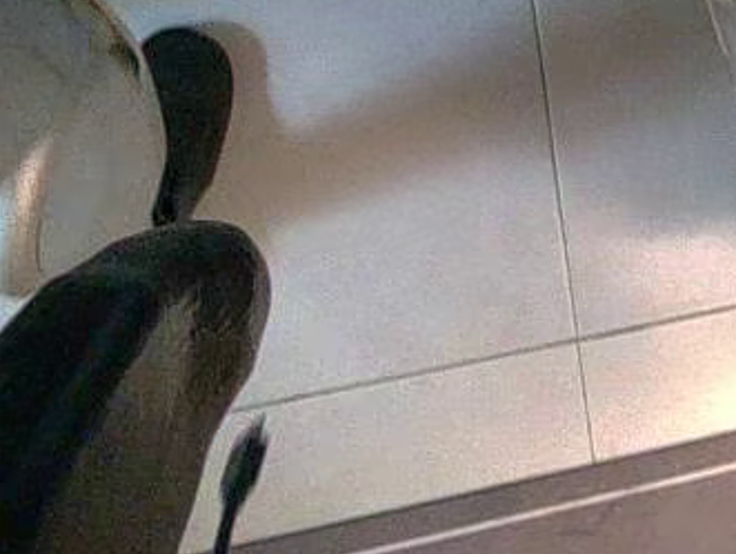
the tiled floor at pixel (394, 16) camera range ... 606 millimeters.
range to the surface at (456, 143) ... 640 millimeters.
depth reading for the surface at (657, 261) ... 683 millimeters.
